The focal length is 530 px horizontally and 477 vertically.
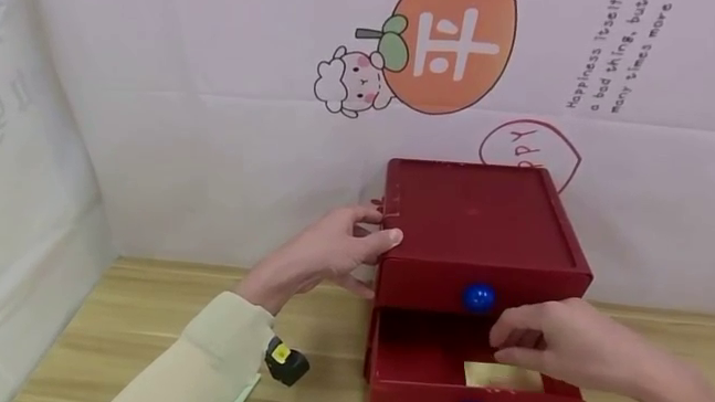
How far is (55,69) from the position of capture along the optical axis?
58.9 centimetres

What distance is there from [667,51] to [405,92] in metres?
0.243

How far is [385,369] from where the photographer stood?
54.3 centimetres

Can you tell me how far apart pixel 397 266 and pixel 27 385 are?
1.559ft

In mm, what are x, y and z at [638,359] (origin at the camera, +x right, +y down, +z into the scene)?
(194, 123, 375)

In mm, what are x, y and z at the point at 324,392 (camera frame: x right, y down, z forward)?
(-38, 251, 594)

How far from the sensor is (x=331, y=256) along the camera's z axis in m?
0.441

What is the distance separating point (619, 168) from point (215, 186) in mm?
480

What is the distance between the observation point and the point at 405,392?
468 mm

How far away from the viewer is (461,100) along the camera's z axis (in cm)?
59.9

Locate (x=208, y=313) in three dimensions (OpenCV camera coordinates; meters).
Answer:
(-0.115, 0.097, 0.390)

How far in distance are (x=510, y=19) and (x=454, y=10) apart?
5.4cm

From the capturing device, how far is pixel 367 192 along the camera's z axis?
679 millimetres

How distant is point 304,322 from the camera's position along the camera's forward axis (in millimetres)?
690

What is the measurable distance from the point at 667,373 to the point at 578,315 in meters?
0.070

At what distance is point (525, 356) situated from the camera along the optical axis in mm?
461

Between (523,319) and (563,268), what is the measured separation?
0.254 feet

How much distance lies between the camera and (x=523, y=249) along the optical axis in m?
0.507
